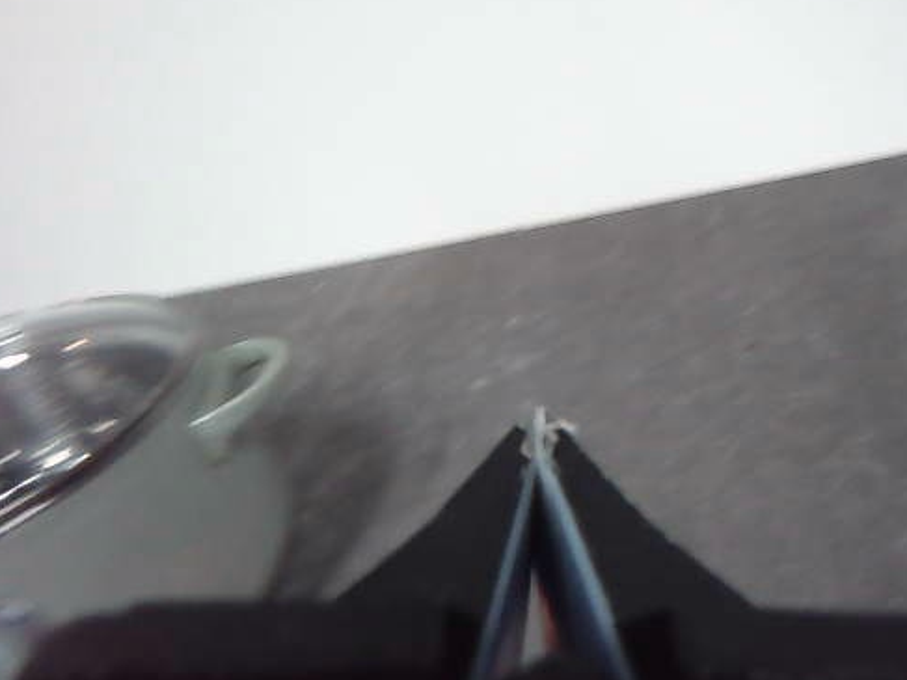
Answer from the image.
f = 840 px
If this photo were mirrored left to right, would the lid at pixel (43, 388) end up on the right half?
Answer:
yes
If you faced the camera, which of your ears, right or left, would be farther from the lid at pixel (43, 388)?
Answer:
left
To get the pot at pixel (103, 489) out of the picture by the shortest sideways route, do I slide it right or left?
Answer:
left
